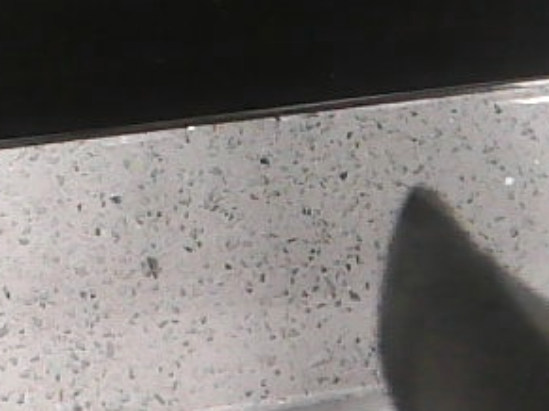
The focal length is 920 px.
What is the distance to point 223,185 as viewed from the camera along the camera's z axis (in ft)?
0.939

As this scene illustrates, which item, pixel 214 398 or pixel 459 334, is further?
pixel 214 398

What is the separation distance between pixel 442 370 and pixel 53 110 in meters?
0.202

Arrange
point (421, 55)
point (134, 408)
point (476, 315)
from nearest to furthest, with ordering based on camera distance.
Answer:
point (476, 315) → point (134, 408) → point (421, 55)

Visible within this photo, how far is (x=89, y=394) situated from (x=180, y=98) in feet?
0.304

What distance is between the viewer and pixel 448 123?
306 millimetres

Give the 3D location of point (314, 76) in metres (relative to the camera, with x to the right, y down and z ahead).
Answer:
(0.013, -0.041, 0.300)

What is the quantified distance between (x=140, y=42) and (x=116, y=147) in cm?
3.7

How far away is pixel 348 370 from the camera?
0.273 meters

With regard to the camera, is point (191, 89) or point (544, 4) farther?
point (544, 4)

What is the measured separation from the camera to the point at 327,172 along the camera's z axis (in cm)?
29.3

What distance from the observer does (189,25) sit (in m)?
0.300

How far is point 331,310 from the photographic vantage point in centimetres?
27.8

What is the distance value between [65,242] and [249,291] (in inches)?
2.20

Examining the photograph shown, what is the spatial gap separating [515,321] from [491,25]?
23.9cm

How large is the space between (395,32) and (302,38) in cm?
3.1

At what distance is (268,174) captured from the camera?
290 millimetres

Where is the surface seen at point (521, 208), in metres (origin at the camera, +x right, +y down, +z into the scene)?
(0.075, 0.000, 0.299)

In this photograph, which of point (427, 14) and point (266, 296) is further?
point (427, 14)

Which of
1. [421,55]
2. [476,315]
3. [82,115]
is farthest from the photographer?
[421,55]

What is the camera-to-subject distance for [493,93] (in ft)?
1.023

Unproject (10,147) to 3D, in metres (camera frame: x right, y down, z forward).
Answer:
(-0.081, -0.017, 0.279)

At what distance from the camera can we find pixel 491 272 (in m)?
0.099
